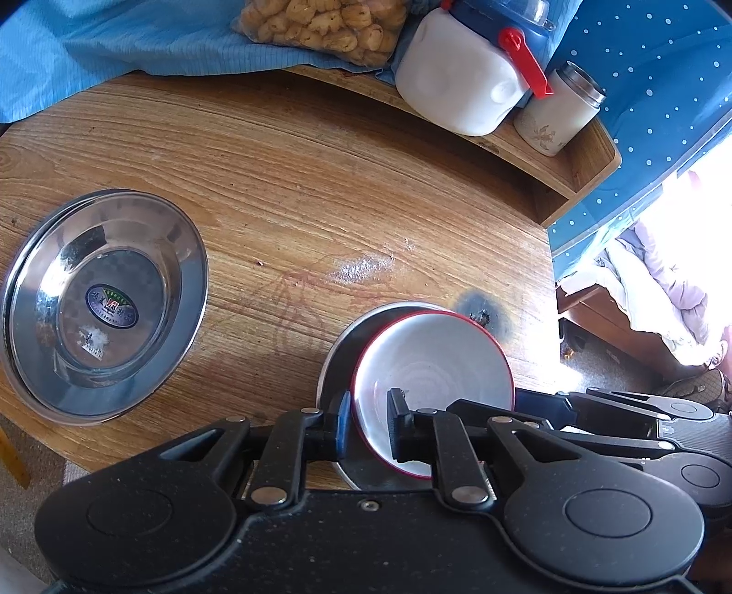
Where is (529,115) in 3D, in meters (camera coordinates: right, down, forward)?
(0.174, -0.219, 0.298)

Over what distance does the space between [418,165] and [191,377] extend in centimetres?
29.8

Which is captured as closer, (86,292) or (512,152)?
(86,292)

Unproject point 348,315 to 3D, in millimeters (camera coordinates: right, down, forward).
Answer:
(-16, 0, 246)

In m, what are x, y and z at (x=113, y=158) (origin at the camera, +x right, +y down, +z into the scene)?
(-0.238, -0.146, 0.225)

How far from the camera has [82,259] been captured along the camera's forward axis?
17.9 cm

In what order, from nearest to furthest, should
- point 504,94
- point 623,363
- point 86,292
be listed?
point 86,292
point 504,94
point 623,363

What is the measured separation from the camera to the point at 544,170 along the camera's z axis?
0.308 m

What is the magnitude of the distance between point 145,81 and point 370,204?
327 mm

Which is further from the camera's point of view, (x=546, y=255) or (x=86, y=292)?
(x=546, y=255)

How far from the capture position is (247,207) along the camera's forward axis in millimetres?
253

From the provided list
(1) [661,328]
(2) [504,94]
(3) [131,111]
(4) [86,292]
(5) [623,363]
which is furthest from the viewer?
(5) [623,363]

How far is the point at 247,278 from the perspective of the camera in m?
0.231

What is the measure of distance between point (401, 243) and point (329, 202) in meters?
0.071

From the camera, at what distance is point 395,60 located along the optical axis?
0.863ft

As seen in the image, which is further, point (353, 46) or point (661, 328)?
point (661, 328)

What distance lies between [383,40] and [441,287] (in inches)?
9.41

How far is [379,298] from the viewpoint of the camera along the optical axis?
0.261 m

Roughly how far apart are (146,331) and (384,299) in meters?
0.172

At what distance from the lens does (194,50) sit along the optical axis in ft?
0.743

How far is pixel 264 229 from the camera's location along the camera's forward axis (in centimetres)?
25.1

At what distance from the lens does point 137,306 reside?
187 millimetres

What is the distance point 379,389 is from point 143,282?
170 millimetres
